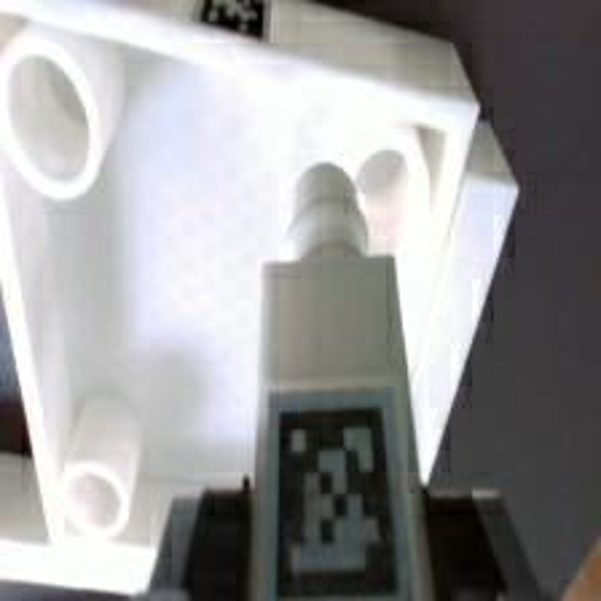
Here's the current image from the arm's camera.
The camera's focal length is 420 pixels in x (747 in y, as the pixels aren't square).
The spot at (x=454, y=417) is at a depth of 238 mm.
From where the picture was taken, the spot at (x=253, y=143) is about 173 mm away.
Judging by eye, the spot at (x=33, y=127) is 150 mm from the camera.
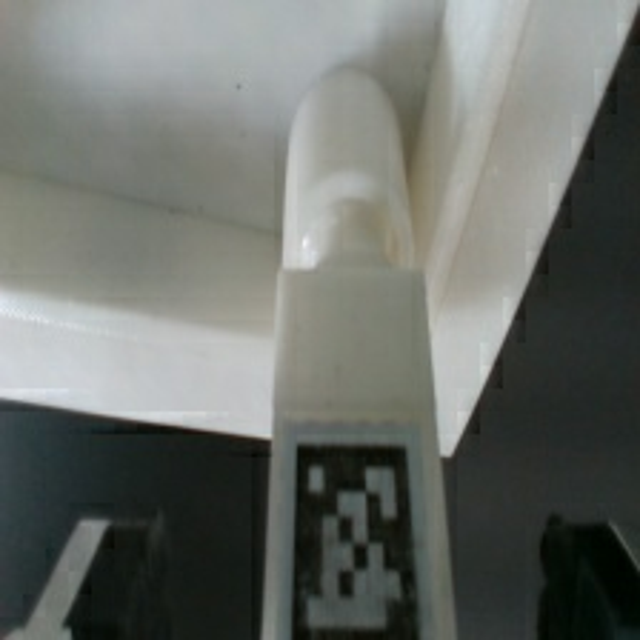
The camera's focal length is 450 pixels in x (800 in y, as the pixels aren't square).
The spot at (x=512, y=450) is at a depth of 199 mm.
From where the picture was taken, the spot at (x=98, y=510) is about 208 mm away.
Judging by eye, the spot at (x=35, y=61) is 115 mm from the camera.
